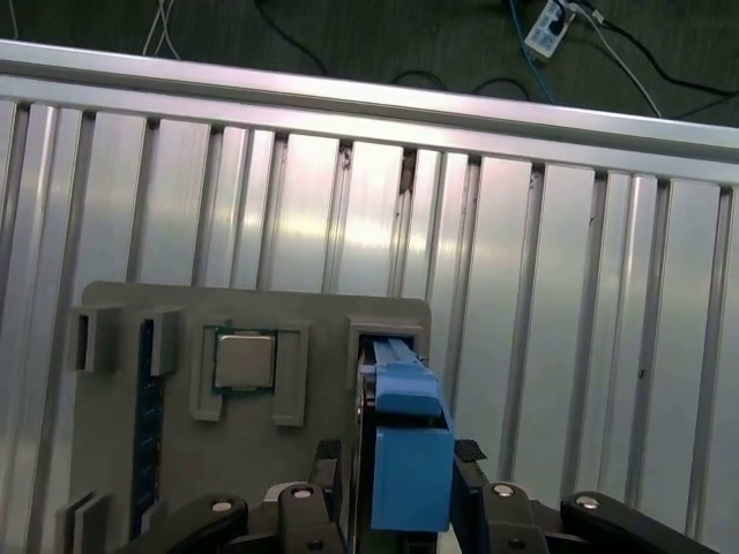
The range from the camera to point column 418, row 17 is one thousand one hundred thirty-eight millimetres.
Along the camera's viewing axis, point column 323, row 222 is two hundred eighty-one millimetres out.
The picture puts point column 424, row 79 at a depth of one thousand one hundred thirty-nine millimetres.
Going straight from point column 323, row 222 to point column 112, row 92 covers one hundred fifty-four millimetres.
In this photo, of point column 450, row 180 and point column 691, row 40, the more distant one is point column 691, row 40.
Point column 112, row 92 lies at roughly two hundred eighty-one millimetres from the camera.
The depth at point column 584, row 396 is two hundred eighty-two millimetres.
